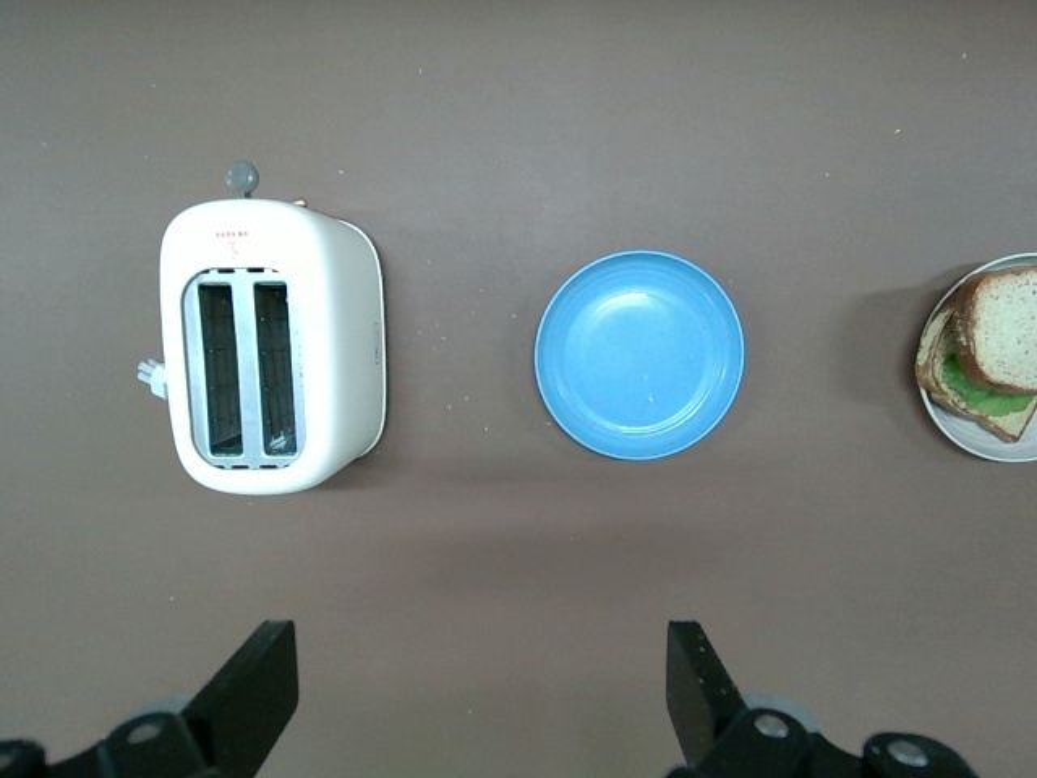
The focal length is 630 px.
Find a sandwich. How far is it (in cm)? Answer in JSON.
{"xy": [977, 349], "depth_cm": 53.1}
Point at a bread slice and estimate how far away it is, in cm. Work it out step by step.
Location: (995, 303)
Endpoints: (995, 271), (995, 389)
Apparent size = 389 − 271 = 118 px
Real size ≈ 10.2 cm
Depth = focal length × real size / apparent size = 630 × 10.2 / 118 = 54.5 cm
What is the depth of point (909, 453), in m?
0.63
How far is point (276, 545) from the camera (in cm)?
65.6
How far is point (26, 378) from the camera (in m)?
0.64
